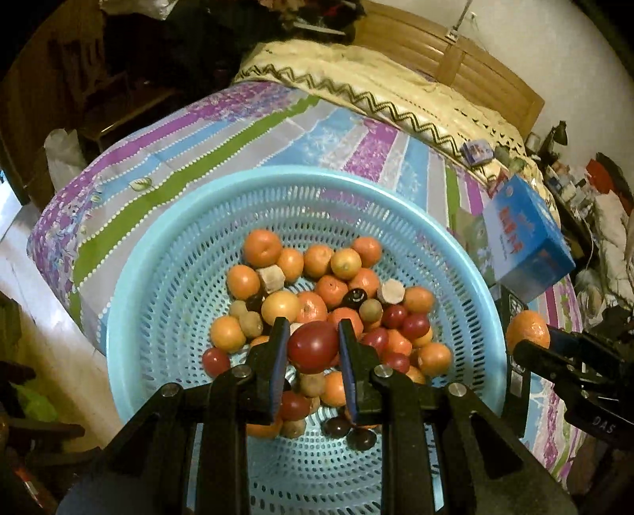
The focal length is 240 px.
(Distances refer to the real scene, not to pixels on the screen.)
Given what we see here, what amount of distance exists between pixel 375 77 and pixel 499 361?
1.03 meters

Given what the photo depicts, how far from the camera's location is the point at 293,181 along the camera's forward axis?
0.850 feet

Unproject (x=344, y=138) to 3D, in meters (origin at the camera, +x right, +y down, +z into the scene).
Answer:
(0.067, -0.302, 0.527)

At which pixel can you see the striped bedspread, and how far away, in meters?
(222, 139), 0.415 meters

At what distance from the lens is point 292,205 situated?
0.27 meters

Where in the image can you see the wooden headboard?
(456,60)

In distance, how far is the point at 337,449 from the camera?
19.2 cm

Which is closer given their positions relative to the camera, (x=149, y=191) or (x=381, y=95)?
(x=149, y=191)

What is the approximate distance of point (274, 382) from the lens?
0.08 m

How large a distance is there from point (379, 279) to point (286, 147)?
0.31 m

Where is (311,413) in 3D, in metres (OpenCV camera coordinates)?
(-0.005, 0.140, 0.200)

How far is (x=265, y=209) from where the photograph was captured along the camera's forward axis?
0.26 m

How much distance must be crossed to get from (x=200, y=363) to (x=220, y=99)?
68.4cm

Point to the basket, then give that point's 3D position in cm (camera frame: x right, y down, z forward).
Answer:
(167,277), at (-12.6, 1.1, 17.9)

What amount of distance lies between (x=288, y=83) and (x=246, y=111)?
0.28 metres

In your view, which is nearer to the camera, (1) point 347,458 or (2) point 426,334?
(1) point 347,458

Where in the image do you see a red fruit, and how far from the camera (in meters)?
[313, 347], 0.107 meters

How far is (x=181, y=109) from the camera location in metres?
0.49

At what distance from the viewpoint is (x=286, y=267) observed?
27.9 cm

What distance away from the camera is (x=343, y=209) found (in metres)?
0.29

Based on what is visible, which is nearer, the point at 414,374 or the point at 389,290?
the point at 414,374
